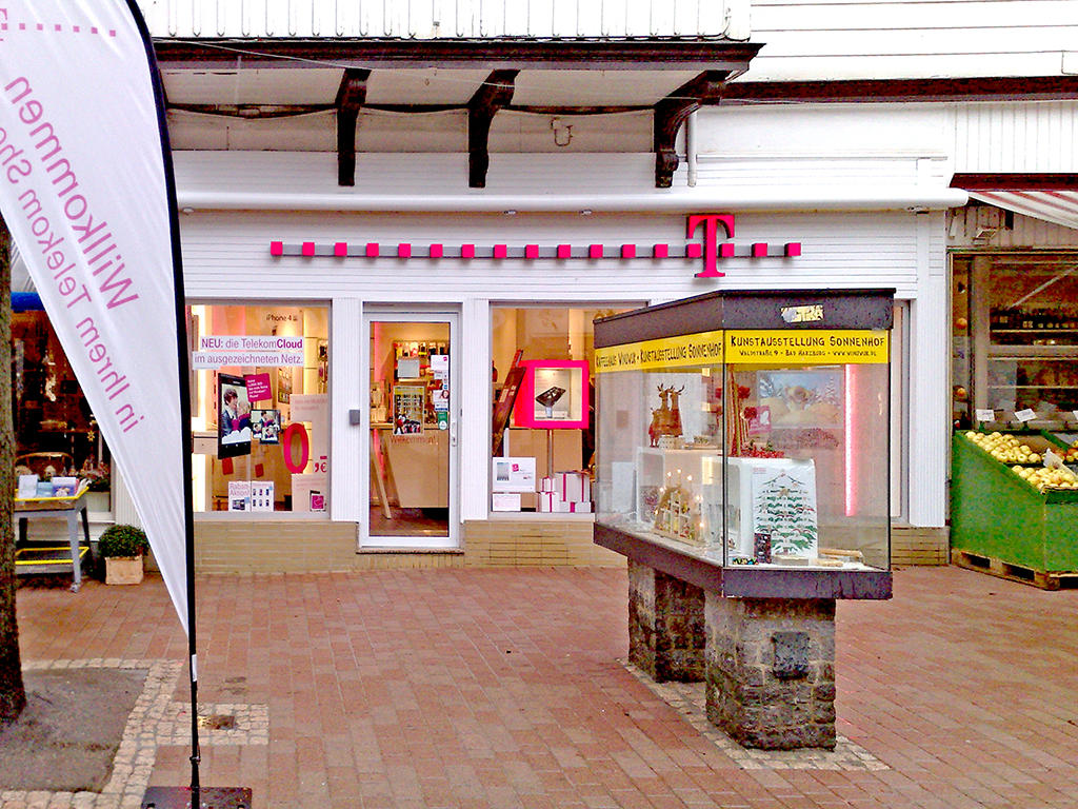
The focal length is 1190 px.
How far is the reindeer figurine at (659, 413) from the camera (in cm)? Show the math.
Edges: (663, 385), (654, 446)
True size ≈ 38.4 cm
Size in pixels = √((663 − 654)² + (446 − 385)²) = 62 px
Depth = focal length × true size ÷ size in pixels = 1190 × 38.4 ÷ 62 = 737.0 cm
